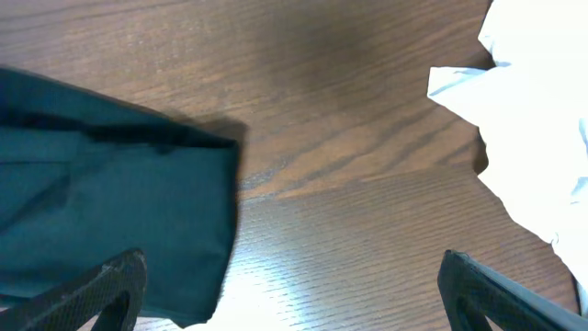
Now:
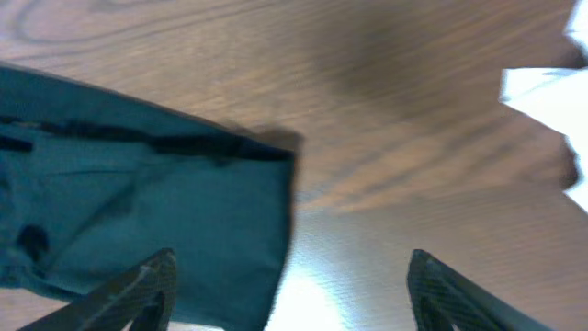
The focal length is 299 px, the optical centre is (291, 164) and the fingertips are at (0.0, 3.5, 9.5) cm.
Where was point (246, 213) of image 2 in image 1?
[191, 201]
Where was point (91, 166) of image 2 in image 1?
[21, 157]
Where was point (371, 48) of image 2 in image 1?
[312, 43]
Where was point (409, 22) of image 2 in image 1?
[348, 21]
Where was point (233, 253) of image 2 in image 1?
[179, 241]
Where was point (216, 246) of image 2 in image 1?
[160, 236]
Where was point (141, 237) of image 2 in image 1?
[79, 230]
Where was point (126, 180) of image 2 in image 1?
[60, 171]
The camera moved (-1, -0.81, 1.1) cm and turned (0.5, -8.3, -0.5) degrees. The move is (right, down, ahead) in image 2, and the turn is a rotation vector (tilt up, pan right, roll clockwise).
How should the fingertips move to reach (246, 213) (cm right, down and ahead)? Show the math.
In image 1: (191, 201)
Lens distortion: small
Corrected for the turn = (191, 201) rotated by (-0.5, 8.3, 0.5) degrees = (237, 202)
Shift in y = 202 - 213 = -11 px
Pixels from centre = 202 - 164 = 38 px
Depth = (focal length * move down - pixels from centre * move ahead) / shift = (299 * (-0.81) - 38 * 1.1) / (-11) = (-242.19 - 41.8) / (-11) = -283.99 / (-11) = 25.8 cm
Right of the camera = (x - centre x) * depth / focal length = (246 - 291) * 25.8 / 299 = -3.9 cm
Down from the camera = (y - centre y) * depth / focal length = (213 - 164) * 25.8 / 299 = 4.2 cm
Offset = (right, down, depth) - fingertips = (-3.9, 4.2, 25.8) - (0.0, 3.5, 9.5) = (-3.9, 0.7, 16.3) cm
Is that point where the fingertips would close? no
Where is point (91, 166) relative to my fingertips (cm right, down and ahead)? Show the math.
In image 1: (21, 157)
Lens distortion: small
Corrected for the turn = (21, 157) rotated by (-0.5, 8.3, 0.5) degrees = (91, 158)
Shift in y = 158 - 166 = -8 px, too small to triangulate
Depth: about 27.7 cm
Right of the camera: about -18.7 cm
Down from the camera: about 0.2 cm
Offset = (right, down, depth) - fingertips = (-18.7, 0.2, 27.7) - (0.0, 3.5, 9.5) = (-18.7, -3.3, 18.2) cm
Is that point where the fingertips would close? no
